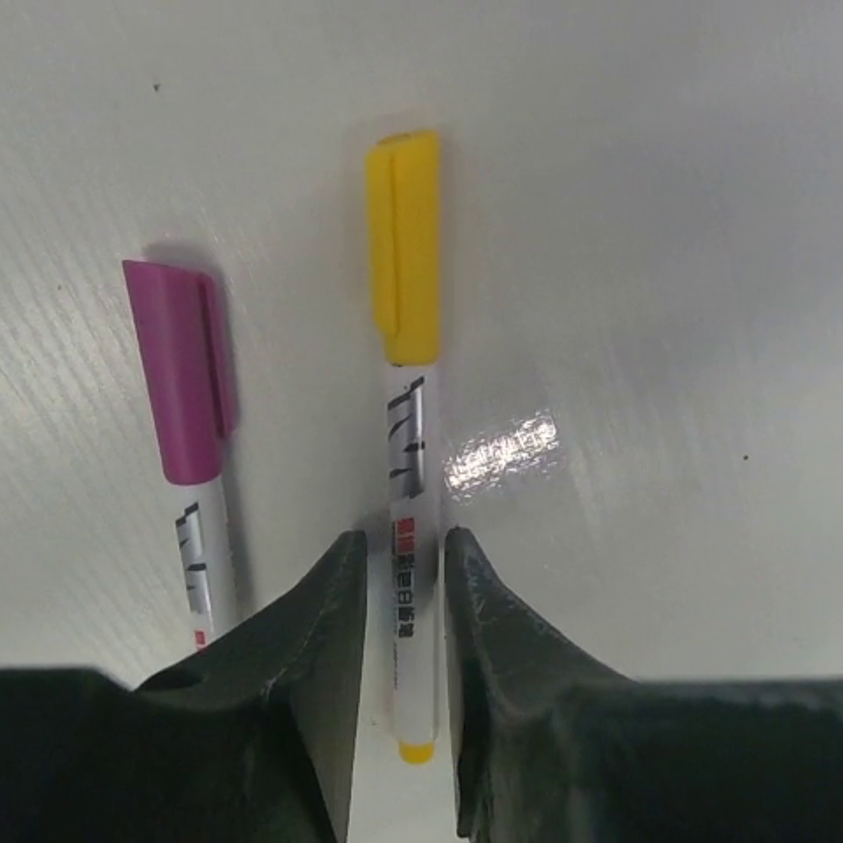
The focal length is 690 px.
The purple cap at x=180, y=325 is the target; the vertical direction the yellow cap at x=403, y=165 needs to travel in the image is down.
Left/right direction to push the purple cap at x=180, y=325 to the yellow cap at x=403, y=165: right.
